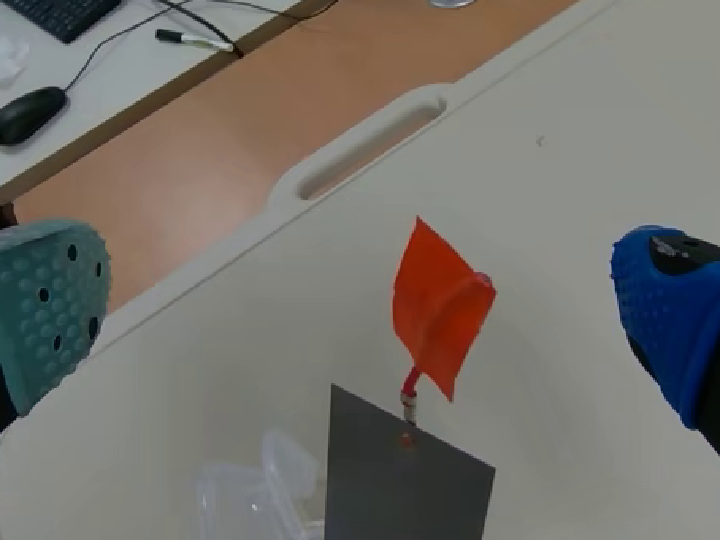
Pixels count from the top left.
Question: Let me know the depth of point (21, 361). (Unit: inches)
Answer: About 3.8 inches

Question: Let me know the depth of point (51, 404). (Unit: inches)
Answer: About 12.9 inches

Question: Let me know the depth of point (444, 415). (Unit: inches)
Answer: About 10.7 inches

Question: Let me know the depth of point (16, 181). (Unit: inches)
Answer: About 31.2 inches

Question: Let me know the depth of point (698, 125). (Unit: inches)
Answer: About 12.0 inches

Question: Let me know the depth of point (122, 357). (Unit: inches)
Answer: About 13.0 inches

